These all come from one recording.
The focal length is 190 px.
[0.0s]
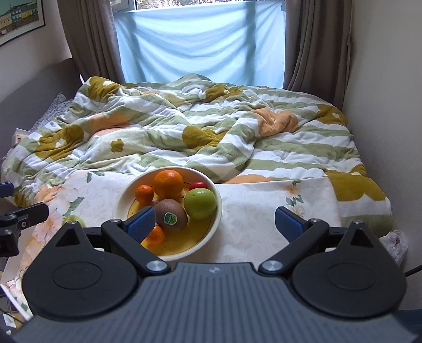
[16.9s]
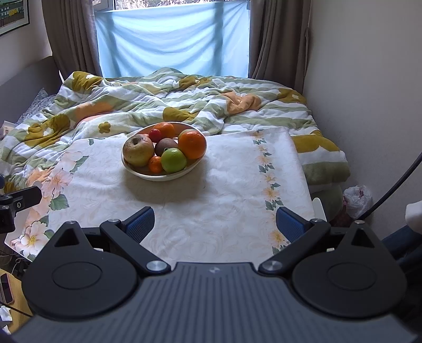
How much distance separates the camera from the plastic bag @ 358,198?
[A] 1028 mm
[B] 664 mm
[B]
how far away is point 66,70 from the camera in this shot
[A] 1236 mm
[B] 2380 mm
[A]
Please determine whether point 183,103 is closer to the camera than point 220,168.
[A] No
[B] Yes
[A]
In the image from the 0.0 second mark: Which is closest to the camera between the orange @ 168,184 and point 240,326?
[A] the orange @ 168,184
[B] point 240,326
[B]
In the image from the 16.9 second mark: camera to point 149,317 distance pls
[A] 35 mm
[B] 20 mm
[A]
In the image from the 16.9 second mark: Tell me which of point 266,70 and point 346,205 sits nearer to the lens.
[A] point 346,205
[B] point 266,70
[A]
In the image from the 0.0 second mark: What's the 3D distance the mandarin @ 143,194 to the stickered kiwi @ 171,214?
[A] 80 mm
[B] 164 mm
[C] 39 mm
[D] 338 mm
[A]
